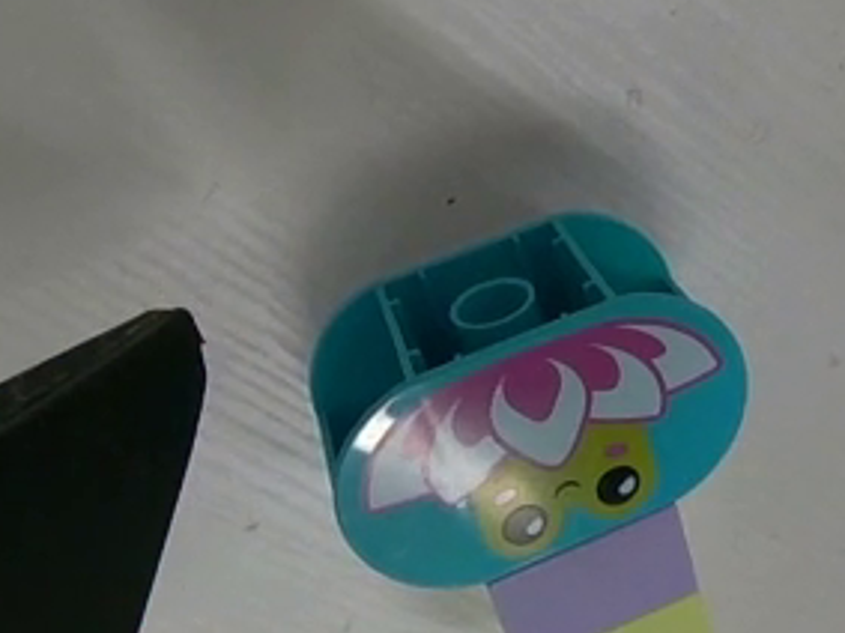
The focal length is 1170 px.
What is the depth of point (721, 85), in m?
0.192
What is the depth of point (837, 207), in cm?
20.8
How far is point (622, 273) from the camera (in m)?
0.188
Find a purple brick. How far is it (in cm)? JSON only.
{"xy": [631, 571], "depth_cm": 18.3}
